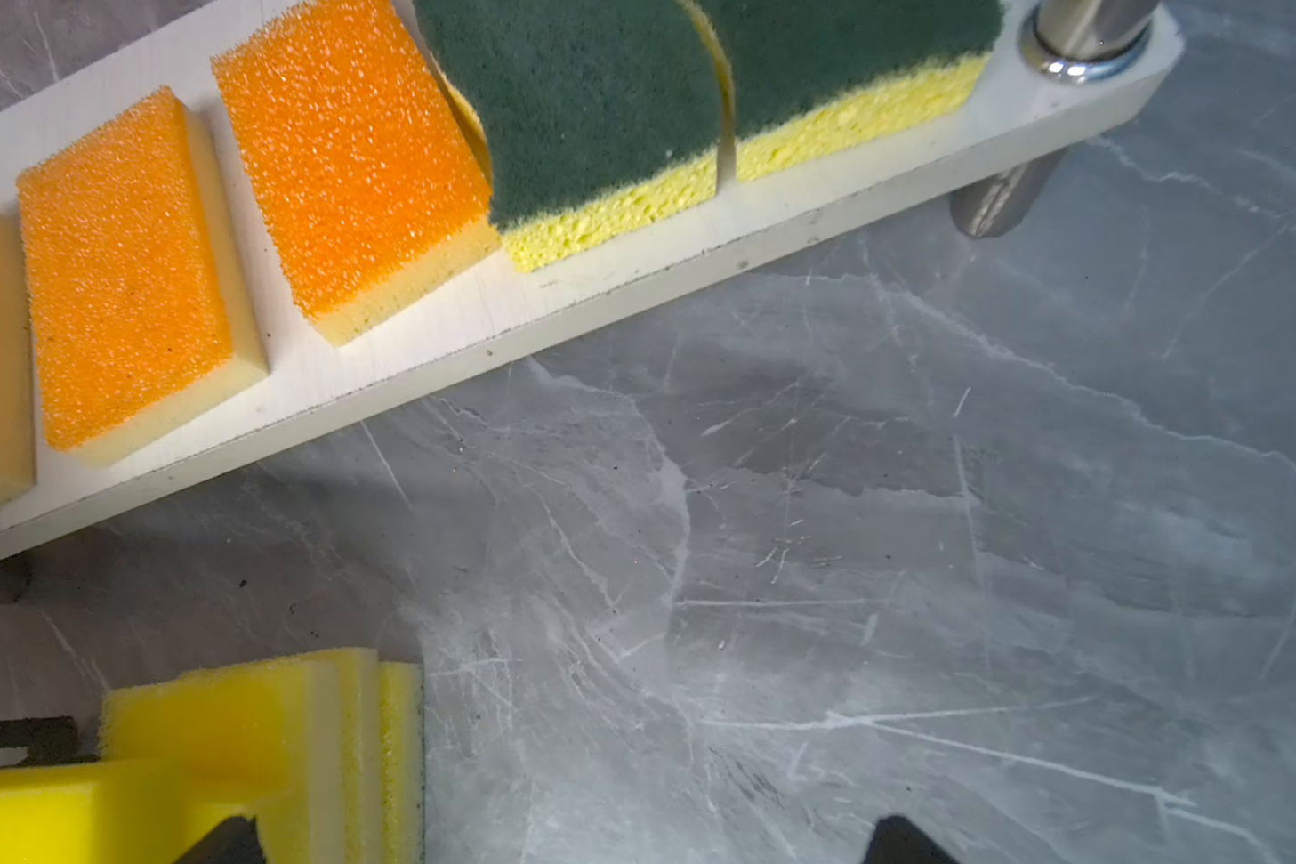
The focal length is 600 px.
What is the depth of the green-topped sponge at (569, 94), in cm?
16.8
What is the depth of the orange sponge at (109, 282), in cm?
21.0
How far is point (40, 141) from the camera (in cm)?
26.7
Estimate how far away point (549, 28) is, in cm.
17.9
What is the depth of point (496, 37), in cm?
18.4
